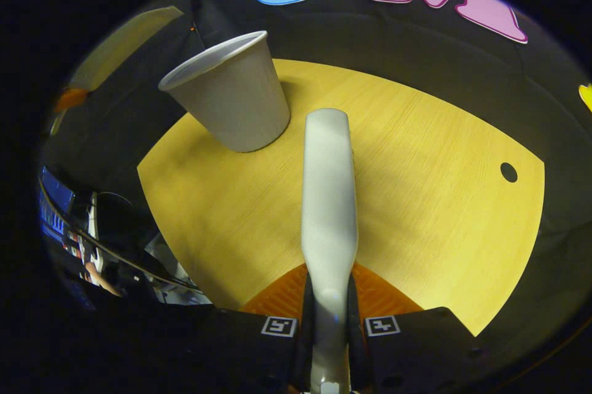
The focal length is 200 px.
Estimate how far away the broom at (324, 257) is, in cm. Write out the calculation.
Actual size ≈ 3.0 cm
Opposite edges: (303, 257), (355, 257)
Size in the image = 355 - 303 = 52 px
Depth = focal length * actual size / size in the image = 200 * 3.0 / 52 = 11.5 cm
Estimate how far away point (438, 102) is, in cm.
34.8
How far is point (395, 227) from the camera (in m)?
0.274
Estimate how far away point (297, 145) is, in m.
0.350
